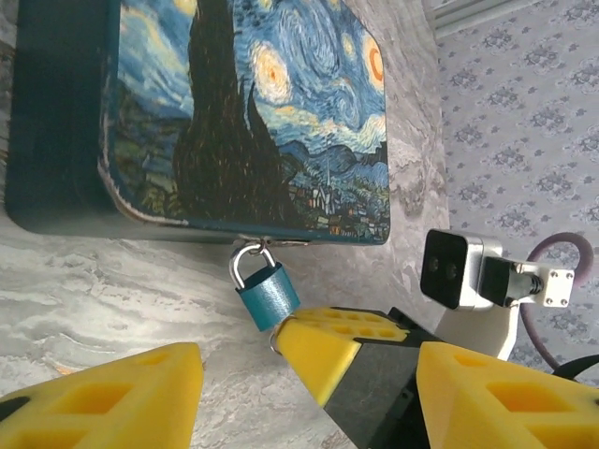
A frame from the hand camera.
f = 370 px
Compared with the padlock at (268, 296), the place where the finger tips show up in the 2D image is lower.
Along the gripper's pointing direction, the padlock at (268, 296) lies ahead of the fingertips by 6.9 cm.
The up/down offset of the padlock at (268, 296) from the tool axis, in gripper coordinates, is 3.1 cm down.
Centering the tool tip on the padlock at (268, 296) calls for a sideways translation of 1.9 cm to the left.
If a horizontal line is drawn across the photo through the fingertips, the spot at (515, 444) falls below it.
